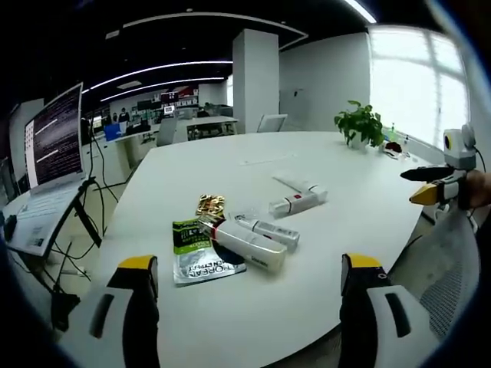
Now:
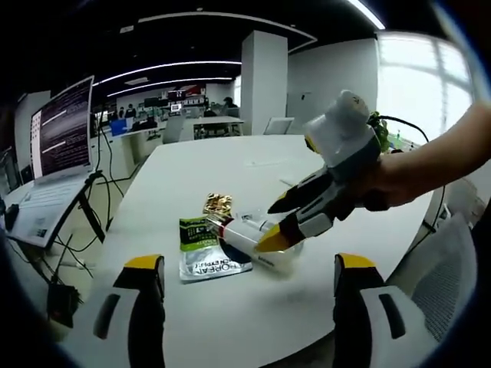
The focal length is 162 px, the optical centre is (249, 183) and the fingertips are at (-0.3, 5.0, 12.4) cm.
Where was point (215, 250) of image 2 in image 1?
[209, 252]
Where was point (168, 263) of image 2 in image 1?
[162, 265]
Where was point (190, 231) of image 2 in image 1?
[183, 234]
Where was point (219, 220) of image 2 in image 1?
[211, 221]
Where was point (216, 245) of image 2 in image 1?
[209, 247]
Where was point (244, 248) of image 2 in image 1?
[237, 249]
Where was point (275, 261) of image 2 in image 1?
[269, 262]
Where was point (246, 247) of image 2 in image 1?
[239, 248]
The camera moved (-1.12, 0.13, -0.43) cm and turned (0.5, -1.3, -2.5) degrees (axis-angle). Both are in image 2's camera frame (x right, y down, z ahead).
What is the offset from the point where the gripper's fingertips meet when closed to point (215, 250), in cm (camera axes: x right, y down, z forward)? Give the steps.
Match in image 1: (209, 252)
Lens distortion: small
Corrected for the turn = (209, 252) rotated by (-0.5, 1.3, 2.5) degrees = (210, 252)
Shift in x = 210 − 215 = -5 px, too small to triangulate
Depth ≈ 26.8 cm
Right of the camera ≈ -5.9 cm
Down from the camera ≈ 11.9 cm
Offset = (right, down, depth) − fingertips = (-5.9, 11.9, 26.8) − (-0.3, 5.0, 12.4) = (-5.6, 6.9, 14.4) cm
Between the fingers? no
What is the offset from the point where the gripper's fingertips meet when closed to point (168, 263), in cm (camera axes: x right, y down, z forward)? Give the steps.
Match in image 1: (162, 265)
Lens distortion: too large to triangulate
Depth ≈ 23.5 cm
Right of the camera ≈ -14.2 cm
Down from the camera ≈ 14.0 cm
Offset = (right, down, depth) − fingertips = (-14.2, 14.0, 23.5) − (-0.3, 5.0, 12.4) = (-13.9, 9.0, 11.1) cm
Between the fingers? no
